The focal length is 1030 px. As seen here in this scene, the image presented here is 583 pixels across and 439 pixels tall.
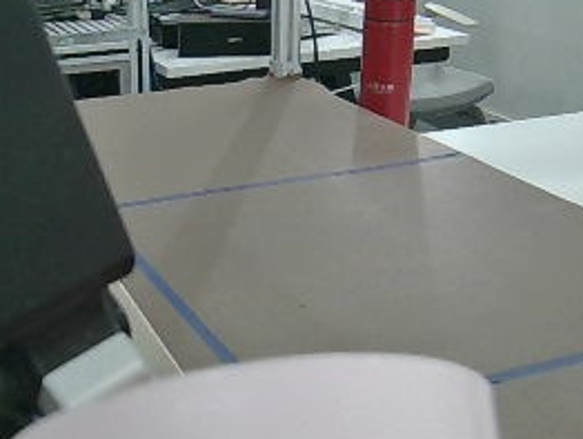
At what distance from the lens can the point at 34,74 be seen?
0.197 metres

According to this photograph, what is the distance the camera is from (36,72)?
7.76 inches

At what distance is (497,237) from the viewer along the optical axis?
0.878 m

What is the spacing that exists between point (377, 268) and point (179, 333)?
18.5 centimetres

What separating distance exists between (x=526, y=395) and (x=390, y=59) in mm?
750

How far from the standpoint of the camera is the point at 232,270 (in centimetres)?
80.5

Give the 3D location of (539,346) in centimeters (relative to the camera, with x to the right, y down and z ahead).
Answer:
(16.3, 8.4, 69.2)

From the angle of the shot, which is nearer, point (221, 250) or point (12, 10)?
point (12, 10)

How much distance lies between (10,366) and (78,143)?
50mm

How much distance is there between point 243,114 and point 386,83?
199 mm

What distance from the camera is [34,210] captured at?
0.199m

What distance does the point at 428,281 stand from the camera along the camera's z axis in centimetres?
78.8

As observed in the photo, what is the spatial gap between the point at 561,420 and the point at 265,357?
0.187 metres

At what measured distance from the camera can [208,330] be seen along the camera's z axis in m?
0.704

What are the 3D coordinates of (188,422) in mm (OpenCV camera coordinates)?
(-12, 23, 113)

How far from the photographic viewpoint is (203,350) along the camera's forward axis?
0.676 meters

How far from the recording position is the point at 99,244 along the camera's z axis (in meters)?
0.206

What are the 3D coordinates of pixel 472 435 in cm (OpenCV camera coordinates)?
(2.2, 2.6, 12.6)
